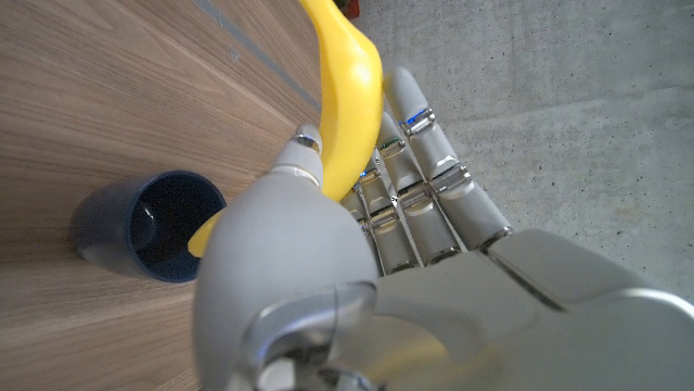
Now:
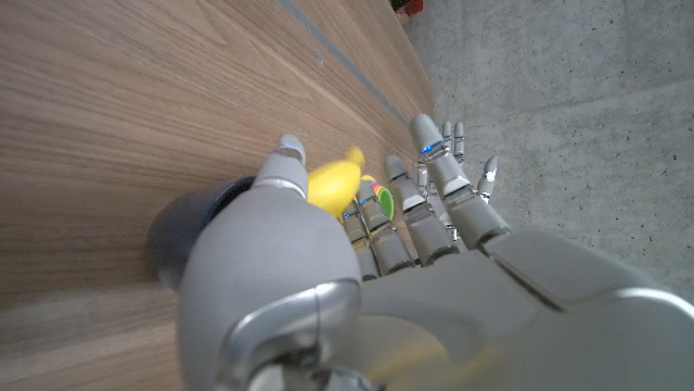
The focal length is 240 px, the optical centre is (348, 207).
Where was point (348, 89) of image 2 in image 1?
[269, 87]
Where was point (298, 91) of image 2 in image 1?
[207, 85]
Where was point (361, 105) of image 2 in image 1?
[285, 104]
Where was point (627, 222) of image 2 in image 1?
[509, 217]
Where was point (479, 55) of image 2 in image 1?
[407, 68]
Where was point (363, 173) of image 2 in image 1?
hidden
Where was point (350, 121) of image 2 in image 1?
[271, 118]
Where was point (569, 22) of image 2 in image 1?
[475, 49]
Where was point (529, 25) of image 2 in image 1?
[446, 47]
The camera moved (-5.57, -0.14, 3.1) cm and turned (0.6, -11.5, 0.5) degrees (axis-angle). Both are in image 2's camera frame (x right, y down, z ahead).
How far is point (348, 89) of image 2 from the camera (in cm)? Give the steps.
In image 1: (269, 87)
Lens distortion: small, but non-square pixels can throw off triangulation
Depth by eye: about 43.4 cm
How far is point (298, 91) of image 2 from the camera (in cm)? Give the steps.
In image 1: (207, 85)
Lens distortion: small, but non-square pixels can throw off triangulation
Depth by eye: about 32.9 cm
